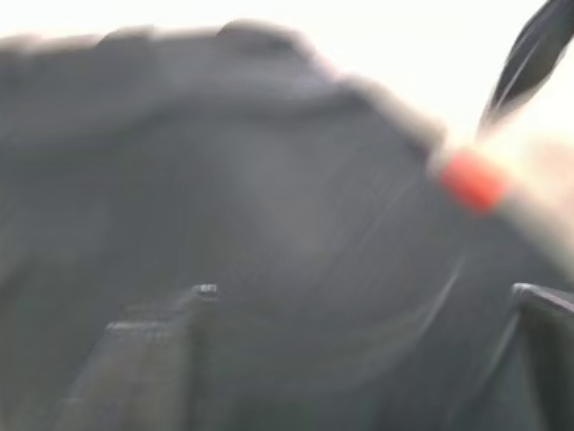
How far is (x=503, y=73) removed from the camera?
0.903 ft

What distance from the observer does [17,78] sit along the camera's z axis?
285 millimetres

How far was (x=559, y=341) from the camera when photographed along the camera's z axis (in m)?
0.084

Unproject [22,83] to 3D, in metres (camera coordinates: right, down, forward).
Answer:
(-0.117, -0.058, 0.283)

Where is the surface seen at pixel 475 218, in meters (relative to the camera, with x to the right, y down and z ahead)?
(0.067, 0.001, 0.216)

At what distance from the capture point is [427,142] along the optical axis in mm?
257

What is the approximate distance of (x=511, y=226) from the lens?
216 millimetres

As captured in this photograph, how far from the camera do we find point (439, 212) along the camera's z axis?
21.8 cm

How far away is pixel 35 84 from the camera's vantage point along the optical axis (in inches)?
11.09

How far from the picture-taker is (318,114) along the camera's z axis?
271 millimetres

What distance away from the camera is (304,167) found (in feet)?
0.773
